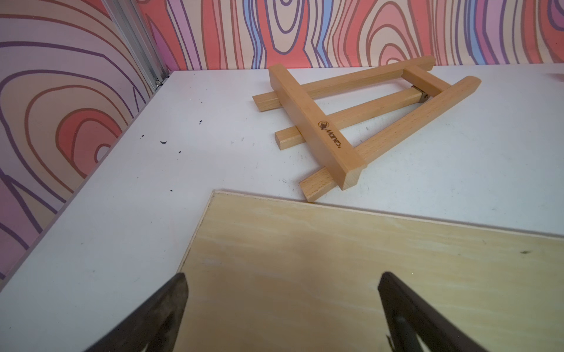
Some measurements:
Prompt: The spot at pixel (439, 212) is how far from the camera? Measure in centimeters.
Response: 18.6 centimeters.

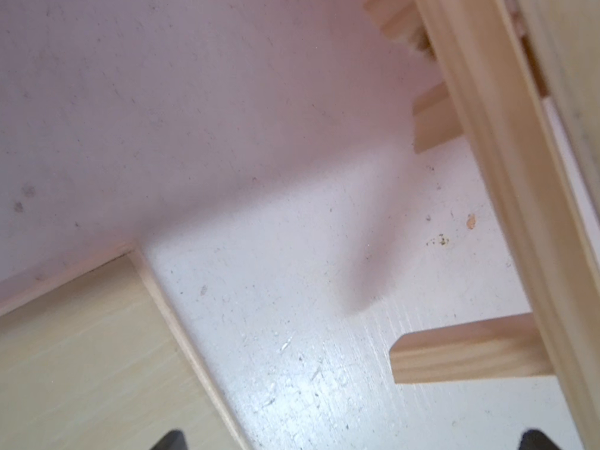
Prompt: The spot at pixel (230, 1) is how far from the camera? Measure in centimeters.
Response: 15.6 centimeters.

